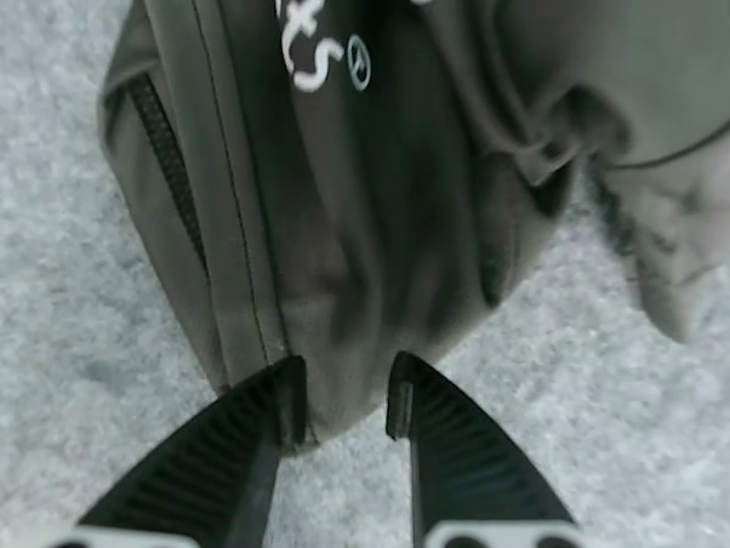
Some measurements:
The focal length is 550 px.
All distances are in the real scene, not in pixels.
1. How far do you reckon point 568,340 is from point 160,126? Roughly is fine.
Approximately 12cm.
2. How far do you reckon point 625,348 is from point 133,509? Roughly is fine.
Approximately 14cm.
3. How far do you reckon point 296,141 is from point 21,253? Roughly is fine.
Approximately 8cm.
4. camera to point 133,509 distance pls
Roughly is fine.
Approximately 8cm.
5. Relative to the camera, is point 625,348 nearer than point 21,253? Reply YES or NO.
NO.
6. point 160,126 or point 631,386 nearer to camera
Point 160,126.
